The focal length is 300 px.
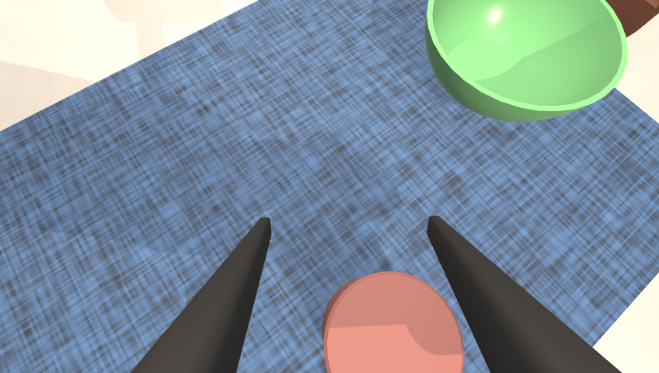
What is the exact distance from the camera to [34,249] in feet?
0.534

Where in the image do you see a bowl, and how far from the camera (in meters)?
(525,54), 0.209 meters

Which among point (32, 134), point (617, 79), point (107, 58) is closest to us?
point (617, 79)

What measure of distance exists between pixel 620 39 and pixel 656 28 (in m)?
0.118

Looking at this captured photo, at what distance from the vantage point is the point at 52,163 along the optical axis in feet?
0.587

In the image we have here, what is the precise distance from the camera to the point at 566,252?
6.74 inches

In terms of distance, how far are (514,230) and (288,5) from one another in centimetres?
21.5

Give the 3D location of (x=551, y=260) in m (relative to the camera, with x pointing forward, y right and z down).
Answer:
(0.170, 0.123, 0.041)

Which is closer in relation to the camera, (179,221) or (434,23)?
(179,221)

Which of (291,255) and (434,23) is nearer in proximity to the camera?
(291,255)

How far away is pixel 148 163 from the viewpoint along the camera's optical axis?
0.181m

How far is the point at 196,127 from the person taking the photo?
0.189 meters

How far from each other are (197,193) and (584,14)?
254 mm

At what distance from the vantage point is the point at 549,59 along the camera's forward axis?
0.657 ft

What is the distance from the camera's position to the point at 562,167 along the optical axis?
18.9 centimetres

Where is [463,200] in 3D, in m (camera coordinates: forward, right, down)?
(0.180, 0.079, 0.008)

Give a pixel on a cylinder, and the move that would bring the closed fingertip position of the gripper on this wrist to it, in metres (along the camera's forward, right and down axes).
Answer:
[391, 328], offset (-0.043, 0.012, 0.031)

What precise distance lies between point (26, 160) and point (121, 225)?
0.074 metres

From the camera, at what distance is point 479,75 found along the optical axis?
0.204 metres
